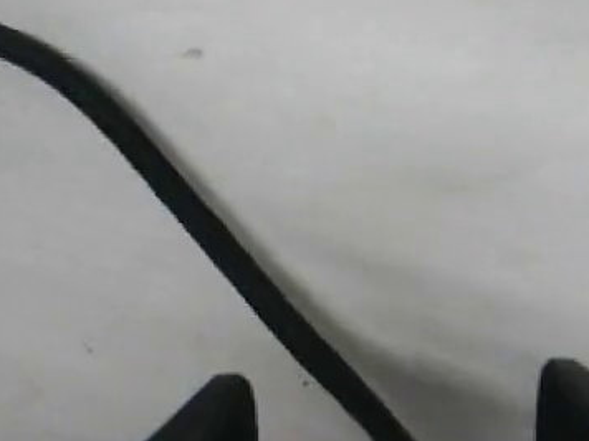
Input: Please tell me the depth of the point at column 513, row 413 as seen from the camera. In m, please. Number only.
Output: 0.167
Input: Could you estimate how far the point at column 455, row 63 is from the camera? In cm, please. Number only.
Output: 16.4
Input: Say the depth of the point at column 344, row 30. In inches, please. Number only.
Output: 6.6
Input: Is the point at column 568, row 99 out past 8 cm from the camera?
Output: yes
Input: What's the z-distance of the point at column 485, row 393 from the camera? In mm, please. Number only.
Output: 168
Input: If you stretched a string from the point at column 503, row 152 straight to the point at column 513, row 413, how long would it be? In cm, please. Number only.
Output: 5.5
